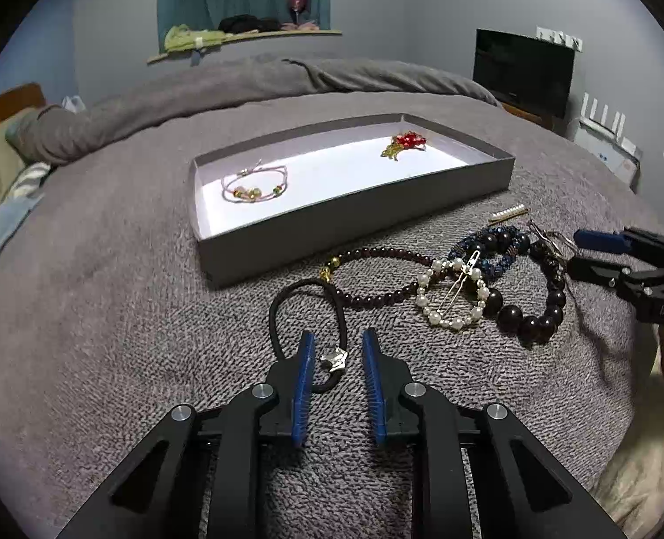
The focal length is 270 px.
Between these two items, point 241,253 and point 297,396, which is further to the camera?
point 241,253

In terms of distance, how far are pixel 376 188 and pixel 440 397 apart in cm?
12.3

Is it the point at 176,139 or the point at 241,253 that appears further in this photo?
the point at 176,139

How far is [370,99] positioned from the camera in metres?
0.592

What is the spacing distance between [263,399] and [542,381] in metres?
0.138

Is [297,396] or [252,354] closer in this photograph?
[297,396]

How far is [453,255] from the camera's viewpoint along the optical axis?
16.1 cm

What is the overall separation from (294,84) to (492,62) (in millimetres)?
1433

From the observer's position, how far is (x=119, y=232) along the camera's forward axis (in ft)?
0.712

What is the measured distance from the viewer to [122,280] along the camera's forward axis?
161 millimetres

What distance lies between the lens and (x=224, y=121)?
49.5cm

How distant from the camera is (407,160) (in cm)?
28.2

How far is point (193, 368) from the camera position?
0.353 feet

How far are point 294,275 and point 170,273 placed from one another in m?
0.087

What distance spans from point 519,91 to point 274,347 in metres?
1.818

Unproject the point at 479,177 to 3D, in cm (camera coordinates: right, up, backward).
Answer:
(12.7, 8.0, -20.0)

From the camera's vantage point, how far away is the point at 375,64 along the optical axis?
0.694m

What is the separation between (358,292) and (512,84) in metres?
1.796

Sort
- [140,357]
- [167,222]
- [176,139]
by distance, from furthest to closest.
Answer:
[176,139] > [167,222] > [140,357]

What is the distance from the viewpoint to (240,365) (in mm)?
111

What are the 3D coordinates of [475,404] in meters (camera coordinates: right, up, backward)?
(0.063, -0.059, -0.096)

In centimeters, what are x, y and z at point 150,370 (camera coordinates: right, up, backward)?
(-8.8, -4.8, -10.3)

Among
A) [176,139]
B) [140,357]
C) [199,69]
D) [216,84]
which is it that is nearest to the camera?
[140,357]
